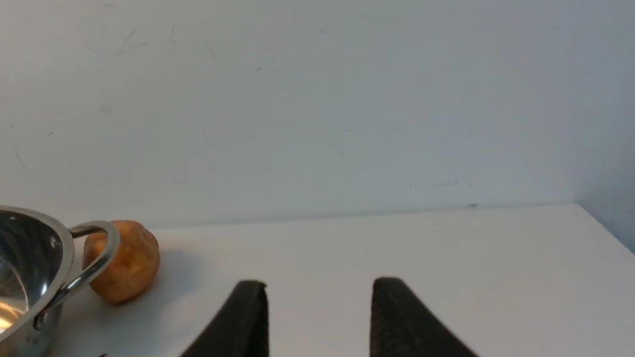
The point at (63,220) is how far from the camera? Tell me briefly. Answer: The depth is 58.6 cm.
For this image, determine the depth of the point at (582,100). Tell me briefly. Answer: 53.3 cm or so.
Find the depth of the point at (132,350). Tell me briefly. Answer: Around 39.8 cm.
